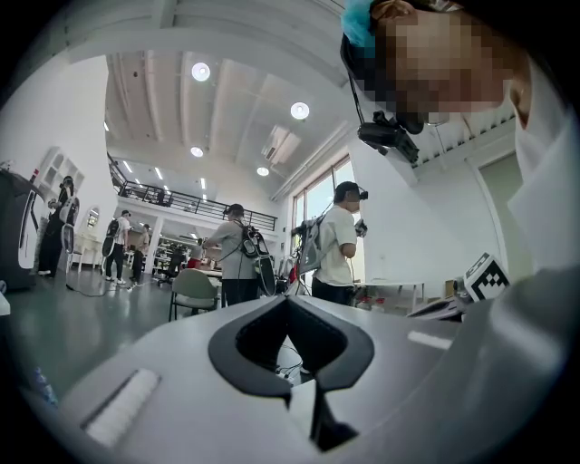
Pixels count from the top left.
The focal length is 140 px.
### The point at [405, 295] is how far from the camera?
The depth is 173.9 centimetres.

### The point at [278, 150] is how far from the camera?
The depth is 503.1 centimetres.

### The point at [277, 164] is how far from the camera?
The depth is 609.8 centimetres.

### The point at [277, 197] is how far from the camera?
The depth is 753.9 centimetres.

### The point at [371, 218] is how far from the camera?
The depth is 273.9 centimetres.

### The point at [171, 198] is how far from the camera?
The depth is 519.1 centimetres.

